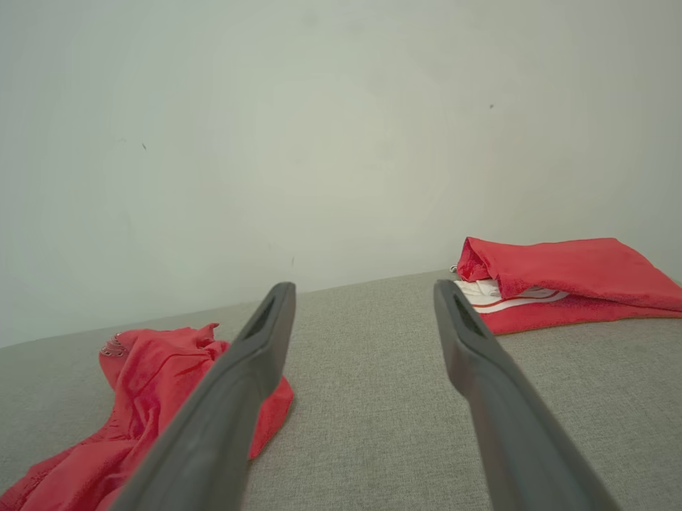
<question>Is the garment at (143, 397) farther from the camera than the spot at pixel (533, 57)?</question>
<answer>No.</answer>
